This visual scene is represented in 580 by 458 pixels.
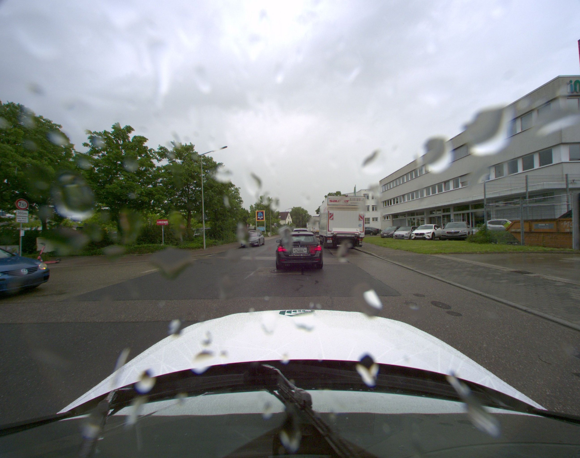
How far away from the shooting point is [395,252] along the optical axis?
12.9m

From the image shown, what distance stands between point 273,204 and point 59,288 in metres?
59.3

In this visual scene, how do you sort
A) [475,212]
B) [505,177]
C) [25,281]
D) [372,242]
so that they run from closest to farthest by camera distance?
1. [25,281]
2. [372,242]
3. [505,177]
4. [475,212]

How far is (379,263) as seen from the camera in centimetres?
967

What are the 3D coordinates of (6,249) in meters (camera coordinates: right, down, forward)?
(-8.48, 0.63, 6.40)

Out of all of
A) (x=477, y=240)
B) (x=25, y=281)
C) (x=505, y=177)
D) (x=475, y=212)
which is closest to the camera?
(x=25, y=281)

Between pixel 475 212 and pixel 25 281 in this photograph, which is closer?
pixel 25 281

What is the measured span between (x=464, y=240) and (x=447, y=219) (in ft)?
73.8

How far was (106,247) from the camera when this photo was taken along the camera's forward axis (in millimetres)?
16853

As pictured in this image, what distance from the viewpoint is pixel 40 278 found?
5.94 meters

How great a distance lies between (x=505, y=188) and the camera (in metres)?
21.2

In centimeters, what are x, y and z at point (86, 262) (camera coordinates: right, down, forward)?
(-1218, 203, 1275)

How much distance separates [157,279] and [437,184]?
3646 cm

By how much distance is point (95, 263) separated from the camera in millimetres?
12182

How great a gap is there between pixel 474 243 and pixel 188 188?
23.2 m

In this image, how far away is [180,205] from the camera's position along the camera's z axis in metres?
20.9

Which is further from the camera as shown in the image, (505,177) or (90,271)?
(505,177)

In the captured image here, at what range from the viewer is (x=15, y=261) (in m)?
5.60

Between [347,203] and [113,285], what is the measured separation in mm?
12729

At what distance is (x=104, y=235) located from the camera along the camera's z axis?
17485 mm

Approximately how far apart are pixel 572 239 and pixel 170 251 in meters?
22.6

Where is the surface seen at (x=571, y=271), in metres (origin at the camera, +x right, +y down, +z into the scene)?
(7.97, 1.24, 6.24)

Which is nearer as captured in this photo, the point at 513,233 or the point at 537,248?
the point at 537,248
